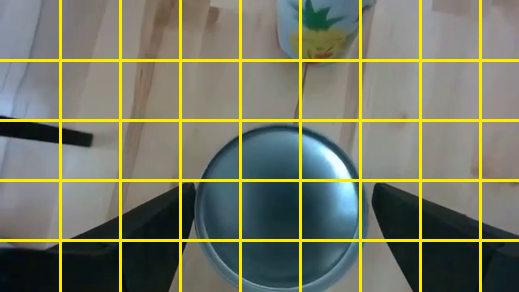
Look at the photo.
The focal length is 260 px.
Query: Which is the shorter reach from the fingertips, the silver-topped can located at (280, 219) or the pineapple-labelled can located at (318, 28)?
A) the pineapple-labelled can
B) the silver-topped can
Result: B
